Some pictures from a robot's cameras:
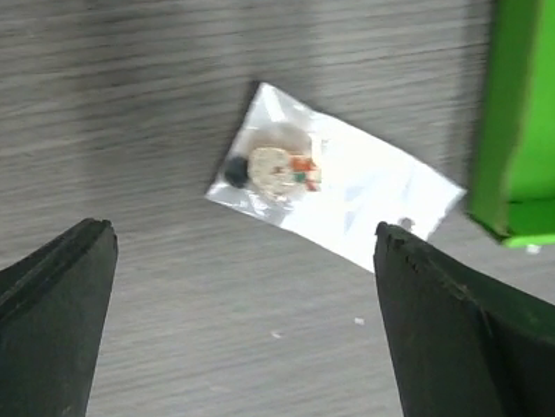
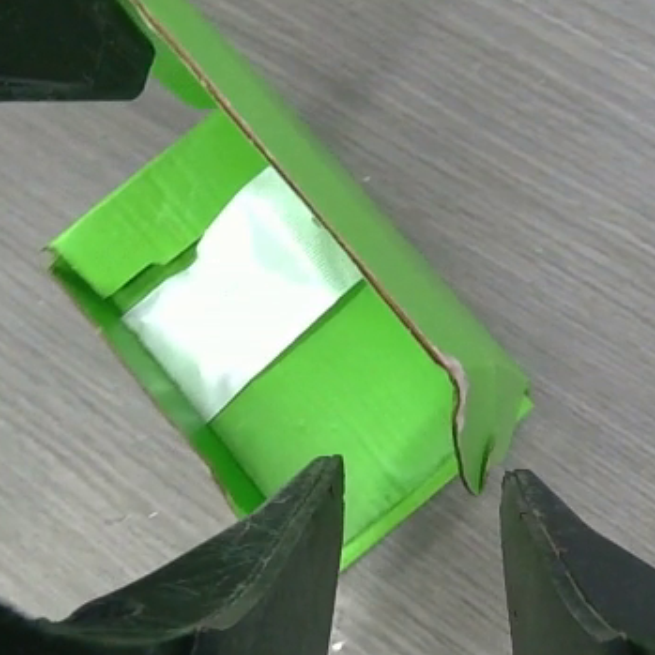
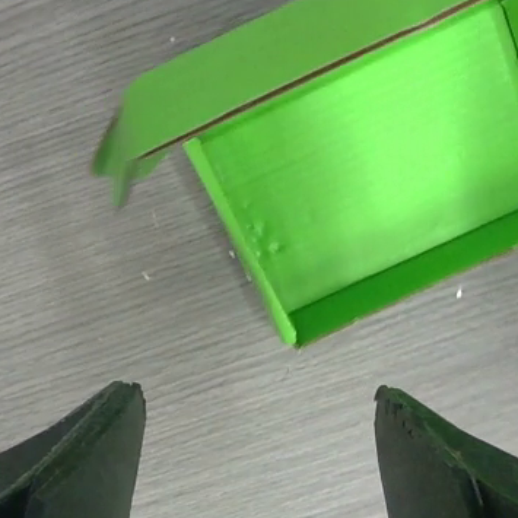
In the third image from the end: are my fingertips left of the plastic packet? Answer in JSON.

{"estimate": true}

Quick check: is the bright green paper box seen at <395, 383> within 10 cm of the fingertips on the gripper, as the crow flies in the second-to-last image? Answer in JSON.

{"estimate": true}

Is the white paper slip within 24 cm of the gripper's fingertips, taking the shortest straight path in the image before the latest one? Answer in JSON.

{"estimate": true}

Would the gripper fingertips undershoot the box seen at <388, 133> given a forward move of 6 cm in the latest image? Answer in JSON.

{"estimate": true}

